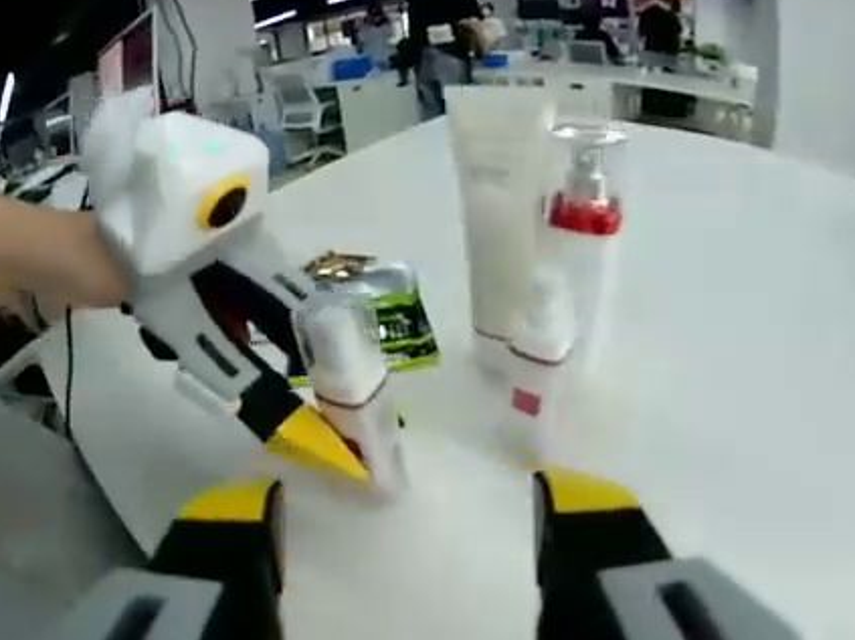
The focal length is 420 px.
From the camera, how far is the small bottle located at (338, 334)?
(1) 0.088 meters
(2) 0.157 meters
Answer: (2)
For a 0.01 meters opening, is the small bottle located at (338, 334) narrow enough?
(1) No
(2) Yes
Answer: (1)
